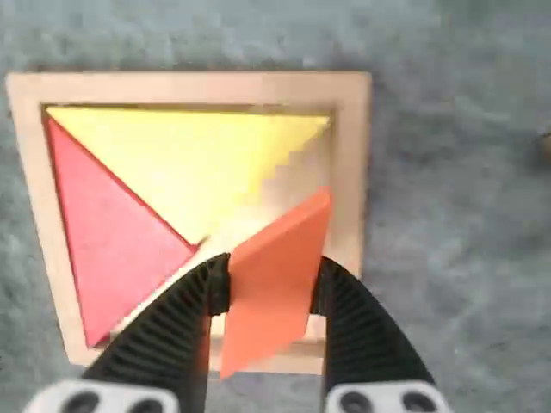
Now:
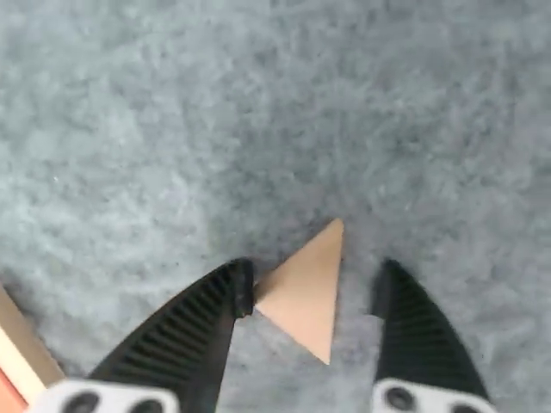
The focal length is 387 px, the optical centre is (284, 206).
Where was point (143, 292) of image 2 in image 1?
[457, 111]
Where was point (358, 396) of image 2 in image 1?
out of view
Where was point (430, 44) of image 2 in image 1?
out of view
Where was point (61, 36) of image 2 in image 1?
out of view
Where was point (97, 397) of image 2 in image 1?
on the gripper
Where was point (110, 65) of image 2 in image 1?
out of view
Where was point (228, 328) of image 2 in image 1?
on the gripper
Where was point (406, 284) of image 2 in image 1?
on the gripper
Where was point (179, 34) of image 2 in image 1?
out of view
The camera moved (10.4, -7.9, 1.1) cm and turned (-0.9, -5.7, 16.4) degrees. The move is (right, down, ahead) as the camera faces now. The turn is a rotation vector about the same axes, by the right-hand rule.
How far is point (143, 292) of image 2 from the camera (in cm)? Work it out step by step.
Match in image 1: (457, 111)
Lens distortion: small
Without the rotation = (457, 111) rotated by (0.9, 5.7, -16.4) degrees = (469, 47)
Disparity in x = 469 - 143 = 326 px
Pixels from centre = 469 - 284 = 185 px
Depth = (focal length * move right - pixels from centre * move ahead) / disparity = (387 * 10.4 - 185 * 1.1) / 326 = (4024.8 - 203.5) / 326 = 3821.3 / 326 = 11.7 cm
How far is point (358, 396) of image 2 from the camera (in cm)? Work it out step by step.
Match in image 1: out of view, so can't triangulate
Depth by eye ~ 13.0 cm
